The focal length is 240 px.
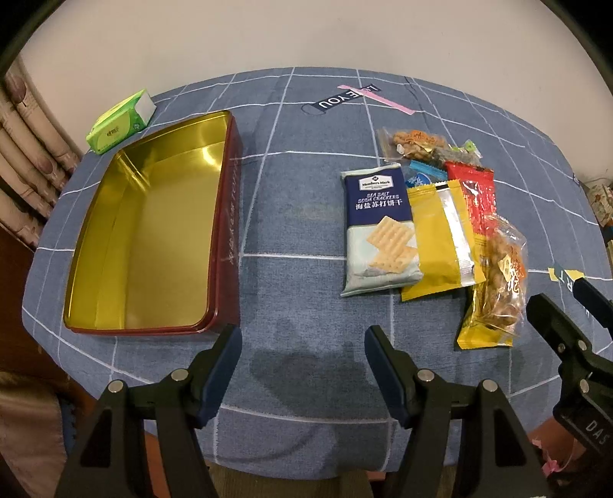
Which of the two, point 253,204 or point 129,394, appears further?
point 253,204

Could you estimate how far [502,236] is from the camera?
144mm

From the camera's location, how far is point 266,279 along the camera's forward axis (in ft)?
0.61

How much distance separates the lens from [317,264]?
7.38 inches

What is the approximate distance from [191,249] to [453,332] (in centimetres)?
23.8

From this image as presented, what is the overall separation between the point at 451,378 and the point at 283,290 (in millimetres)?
153

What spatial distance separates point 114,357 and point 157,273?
0.10 m

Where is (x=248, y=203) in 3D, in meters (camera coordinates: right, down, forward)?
(-0.051, -0.059, 0.218)

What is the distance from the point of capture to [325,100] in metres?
0.29

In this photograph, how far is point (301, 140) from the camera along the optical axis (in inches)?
9.84

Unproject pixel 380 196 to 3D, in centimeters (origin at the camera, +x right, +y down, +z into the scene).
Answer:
(6.5, -5.6, 18.1)

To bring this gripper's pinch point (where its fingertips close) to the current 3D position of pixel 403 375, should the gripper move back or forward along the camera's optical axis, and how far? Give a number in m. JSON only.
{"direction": "back", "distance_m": 0.057}

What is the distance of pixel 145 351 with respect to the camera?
0.539ft

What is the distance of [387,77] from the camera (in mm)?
328

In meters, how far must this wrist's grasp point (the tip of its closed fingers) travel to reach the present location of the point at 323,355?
0.04

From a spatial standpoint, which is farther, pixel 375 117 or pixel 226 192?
pixel 375 117

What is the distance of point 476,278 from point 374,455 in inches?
5.93

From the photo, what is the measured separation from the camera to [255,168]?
23.6 cm

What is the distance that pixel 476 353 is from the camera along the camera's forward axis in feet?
0.48

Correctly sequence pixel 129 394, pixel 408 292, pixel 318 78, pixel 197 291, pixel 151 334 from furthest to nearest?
1. pixel 318 78
2. pixel 197 291
3. pixel 408 292
4. pixel 151 334
5. pixel 129 394

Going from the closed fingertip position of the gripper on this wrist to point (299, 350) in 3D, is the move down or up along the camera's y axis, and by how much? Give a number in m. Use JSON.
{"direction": "down", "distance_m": 0.027}

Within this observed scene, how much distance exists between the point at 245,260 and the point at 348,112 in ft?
0.81

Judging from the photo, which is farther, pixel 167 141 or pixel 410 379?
pixel 167 141

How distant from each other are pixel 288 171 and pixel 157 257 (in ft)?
0.53

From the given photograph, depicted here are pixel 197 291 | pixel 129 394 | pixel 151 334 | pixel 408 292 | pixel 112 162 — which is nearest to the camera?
pixel 129 394

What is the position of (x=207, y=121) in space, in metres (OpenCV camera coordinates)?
(-0.110, -0.167, 0.224)

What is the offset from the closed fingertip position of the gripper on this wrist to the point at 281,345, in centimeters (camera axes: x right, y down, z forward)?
(-1.5, 2.4, 3.3)
